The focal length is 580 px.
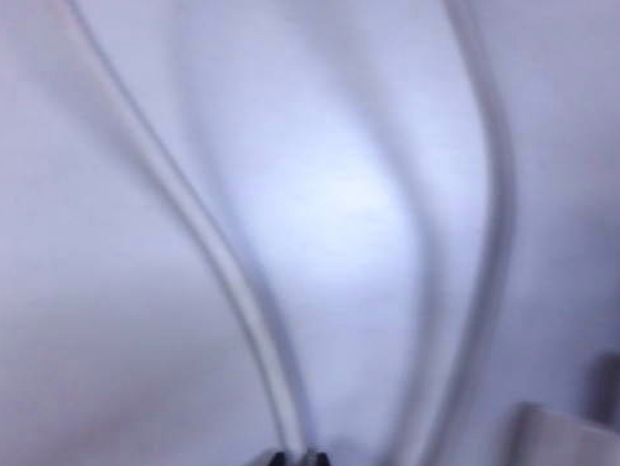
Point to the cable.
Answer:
(244,293)

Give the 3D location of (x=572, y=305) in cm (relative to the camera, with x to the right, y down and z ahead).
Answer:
(5.1, 1.4, 11.1)

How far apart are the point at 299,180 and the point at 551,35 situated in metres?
0.058

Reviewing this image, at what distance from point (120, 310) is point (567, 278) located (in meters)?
0.083

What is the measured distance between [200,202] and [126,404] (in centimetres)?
3.6

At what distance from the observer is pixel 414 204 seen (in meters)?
0.109

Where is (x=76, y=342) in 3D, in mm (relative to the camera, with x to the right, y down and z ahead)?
(-39, 18, 102)

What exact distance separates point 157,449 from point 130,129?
5.5 cm

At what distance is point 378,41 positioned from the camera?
11.0 cm

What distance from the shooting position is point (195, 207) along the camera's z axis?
0.344 ft

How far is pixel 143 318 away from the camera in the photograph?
0.338 ft

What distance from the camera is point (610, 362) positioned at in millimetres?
111

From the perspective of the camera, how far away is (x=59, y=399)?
0.101 meters

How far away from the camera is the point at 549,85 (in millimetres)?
113

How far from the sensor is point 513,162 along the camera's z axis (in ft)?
0.366
